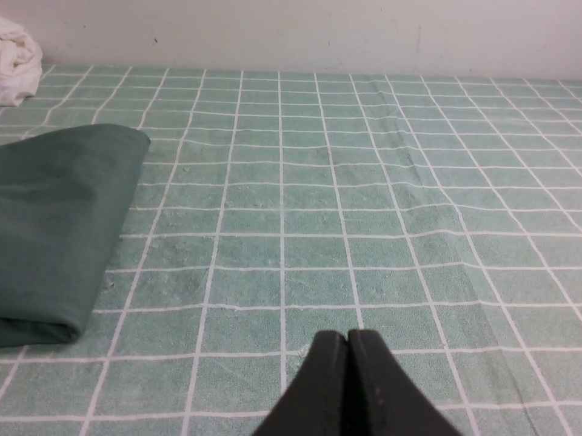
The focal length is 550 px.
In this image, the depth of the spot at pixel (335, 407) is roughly 3.3 inches.
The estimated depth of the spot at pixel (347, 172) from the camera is 19.8 inches.
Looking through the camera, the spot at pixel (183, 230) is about 16.6 inches away.
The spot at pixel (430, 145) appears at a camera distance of 22.1 inches.
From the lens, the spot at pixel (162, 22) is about 28.3 inches away.
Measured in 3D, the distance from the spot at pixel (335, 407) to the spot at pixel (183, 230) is 13.8 inches.
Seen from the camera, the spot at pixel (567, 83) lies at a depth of 29.0 inches.
